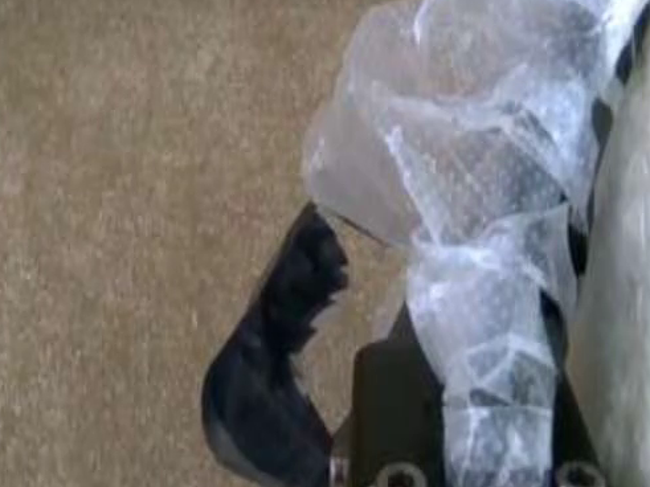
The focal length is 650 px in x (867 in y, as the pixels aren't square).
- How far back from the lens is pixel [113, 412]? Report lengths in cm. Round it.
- 41 centimeters.
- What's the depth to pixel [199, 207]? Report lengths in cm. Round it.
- 47 centimeters.
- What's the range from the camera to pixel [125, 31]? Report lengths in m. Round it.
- 0.52 meters.
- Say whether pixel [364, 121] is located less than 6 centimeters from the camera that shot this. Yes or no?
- No.
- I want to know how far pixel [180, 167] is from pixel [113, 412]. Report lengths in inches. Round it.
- 6 inches.
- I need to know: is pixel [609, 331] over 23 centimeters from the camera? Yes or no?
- No.
